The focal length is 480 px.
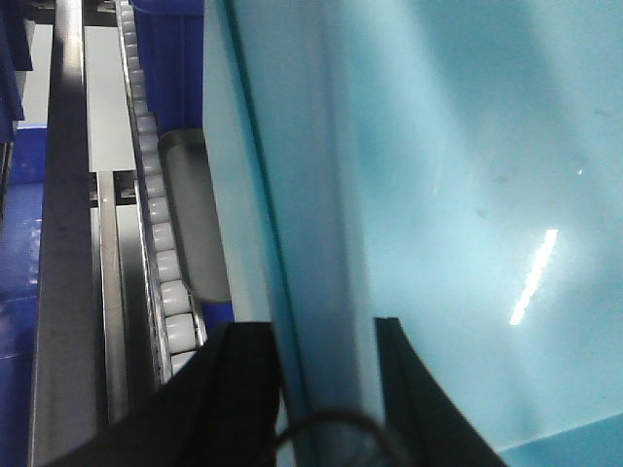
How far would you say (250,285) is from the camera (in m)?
0.153

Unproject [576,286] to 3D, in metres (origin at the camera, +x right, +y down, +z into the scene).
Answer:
(0.126, 0.034, 0.222)

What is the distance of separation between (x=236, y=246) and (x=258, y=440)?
11.5 centimetres

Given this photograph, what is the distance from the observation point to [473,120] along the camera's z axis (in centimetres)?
22.0

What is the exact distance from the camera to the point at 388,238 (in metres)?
0.217

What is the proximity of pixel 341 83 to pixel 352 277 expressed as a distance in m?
0.029

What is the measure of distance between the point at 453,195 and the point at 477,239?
0.89 inches

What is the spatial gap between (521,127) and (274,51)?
16.8cm

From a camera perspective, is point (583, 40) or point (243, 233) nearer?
point (243, 233)

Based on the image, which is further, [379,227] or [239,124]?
[379,227]

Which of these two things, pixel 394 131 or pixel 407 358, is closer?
pixel 407 358

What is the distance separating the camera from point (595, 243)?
22.6 cm

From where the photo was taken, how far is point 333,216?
0.076 m

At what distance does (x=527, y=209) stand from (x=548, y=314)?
0.050 meters

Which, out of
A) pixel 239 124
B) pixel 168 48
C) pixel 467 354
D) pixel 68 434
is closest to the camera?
pixel 239 124

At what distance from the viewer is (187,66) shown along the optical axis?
506mm

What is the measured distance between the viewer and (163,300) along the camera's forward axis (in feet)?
1.467

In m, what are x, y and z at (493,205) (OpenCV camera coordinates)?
(0.086, -0.003, 0.216)

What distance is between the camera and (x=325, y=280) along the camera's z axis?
82mm

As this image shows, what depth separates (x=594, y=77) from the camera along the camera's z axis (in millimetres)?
231

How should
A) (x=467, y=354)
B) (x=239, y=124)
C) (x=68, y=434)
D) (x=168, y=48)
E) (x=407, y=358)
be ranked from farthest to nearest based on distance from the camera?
(x=168, y=48) > (x=68, y=434) > (x=467, y=354) > (x=239, y=124) > (x=407, y=358)

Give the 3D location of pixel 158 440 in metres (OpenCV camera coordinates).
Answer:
(-0.020, 0.032, 0.067)

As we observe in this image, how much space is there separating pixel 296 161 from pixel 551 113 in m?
0.183
